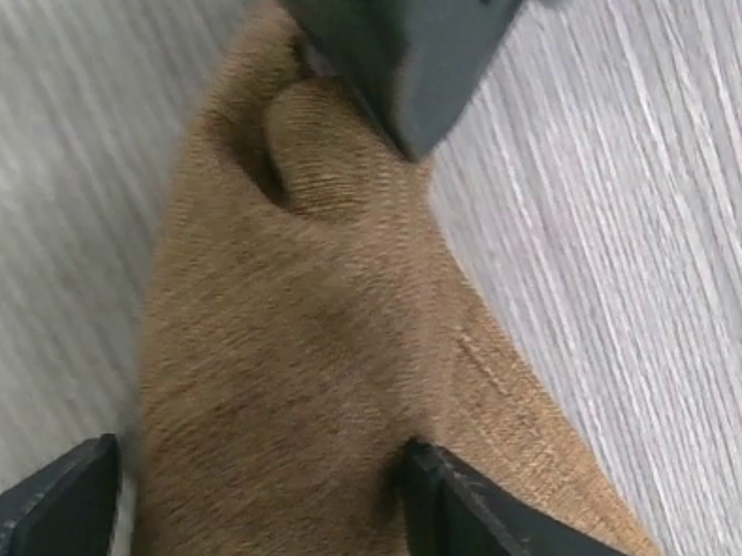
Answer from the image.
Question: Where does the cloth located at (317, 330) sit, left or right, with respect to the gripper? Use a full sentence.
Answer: Relative to my fingers, the cloth located at (317, 330) is on my right.

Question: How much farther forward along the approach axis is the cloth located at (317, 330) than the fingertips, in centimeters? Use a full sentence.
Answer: In the pointing direction, the distance still to close between the jaws and the cloth located at (317, 330) is 1 centimeter.

